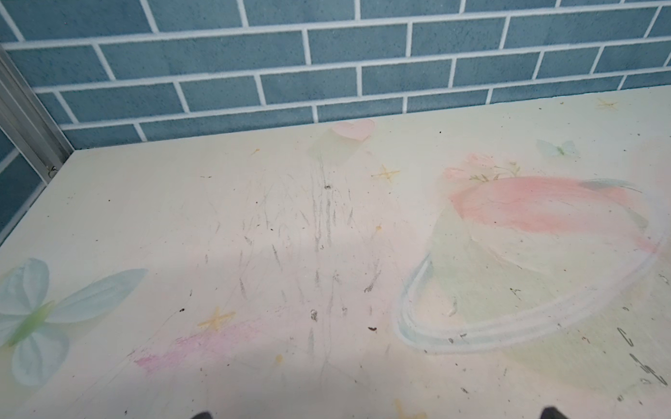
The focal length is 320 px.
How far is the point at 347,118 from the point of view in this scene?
45.9 centimetres

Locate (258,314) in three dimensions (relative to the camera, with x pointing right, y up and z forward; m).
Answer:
(-0.052, -0.068, 0.228)

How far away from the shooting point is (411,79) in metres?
0.434

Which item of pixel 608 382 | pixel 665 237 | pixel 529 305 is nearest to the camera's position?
pixel 608 382

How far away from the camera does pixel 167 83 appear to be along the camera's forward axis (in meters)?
0.417

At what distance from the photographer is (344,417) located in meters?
0.172

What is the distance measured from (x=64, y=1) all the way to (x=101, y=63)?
0.177 feet

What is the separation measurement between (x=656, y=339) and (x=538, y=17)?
379 mm

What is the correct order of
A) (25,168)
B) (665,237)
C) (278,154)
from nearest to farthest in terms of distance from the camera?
(665,237) → (278,154) → (25,168)

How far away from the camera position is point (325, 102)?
1.457 ft

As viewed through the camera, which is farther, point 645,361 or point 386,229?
point 386,229

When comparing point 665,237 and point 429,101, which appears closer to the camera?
point 665,237

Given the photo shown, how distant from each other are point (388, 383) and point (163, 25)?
1.310 feet

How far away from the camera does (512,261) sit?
0.774ft

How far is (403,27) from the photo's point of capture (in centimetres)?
39.8

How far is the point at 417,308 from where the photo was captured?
216 mm

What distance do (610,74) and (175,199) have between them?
0.595m

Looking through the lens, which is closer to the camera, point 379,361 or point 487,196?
point 379,361

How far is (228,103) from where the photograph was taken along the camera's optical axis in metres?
0.434

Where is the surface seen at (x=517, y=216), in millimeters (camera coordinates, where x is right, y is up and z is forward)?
(162, -7, 270)

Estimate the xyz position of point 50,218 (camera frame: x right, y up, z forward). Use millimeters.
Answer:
(-256, -9, 330)

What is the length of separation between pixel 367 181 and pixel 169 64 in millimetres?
262

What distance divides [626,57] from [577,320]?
0.448 m
